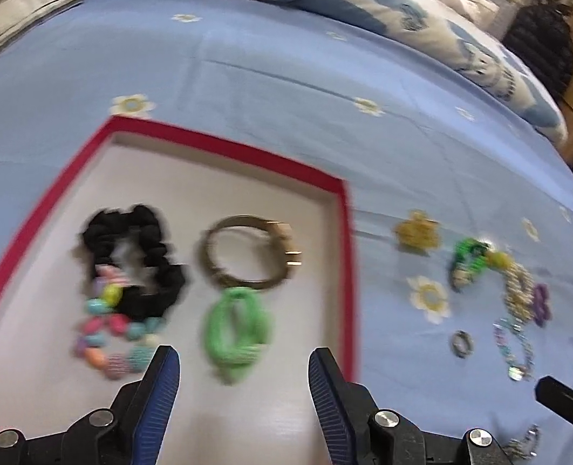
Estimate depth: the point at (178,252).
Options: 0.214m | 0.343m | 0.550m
0.214m
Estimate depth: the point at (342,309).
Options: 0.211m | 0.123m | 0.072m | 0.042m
0.211m
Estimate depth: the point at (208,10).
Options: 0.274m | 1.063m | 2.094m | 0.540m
0.540m
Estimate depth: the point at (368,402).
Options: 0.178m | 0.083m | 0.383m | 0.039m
0.083m
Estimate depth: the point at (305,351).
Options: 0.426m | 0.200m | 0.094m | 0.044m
0.200m
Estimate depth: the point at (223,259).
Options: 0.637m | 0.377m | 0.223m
0.223m
